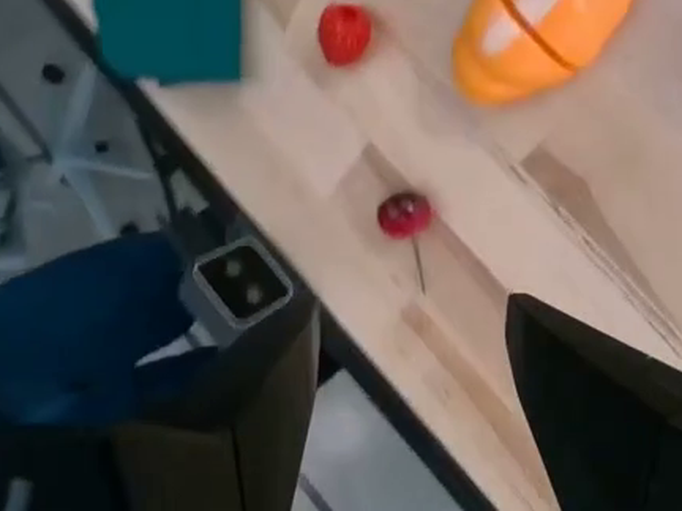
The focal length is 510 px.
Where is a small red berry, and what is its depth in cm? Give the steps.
Pixel: (344, 33)
Opposite edges: (341, 64), (347, 5)
Size in pixels = √((347 - 341)² + (64 - 5)²) = 59 px
True size ≈ 2.4 cm
Depth = focal length · true size / size in pixels = 510 · 2.4 / 59 = 20.7 cm
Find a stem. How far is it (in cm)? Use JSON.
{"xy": [419, 264], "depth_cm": 24.6}
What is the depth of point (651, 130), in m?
0.178
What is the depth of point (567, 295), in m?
0.211
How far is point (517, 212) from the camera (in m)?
0.213
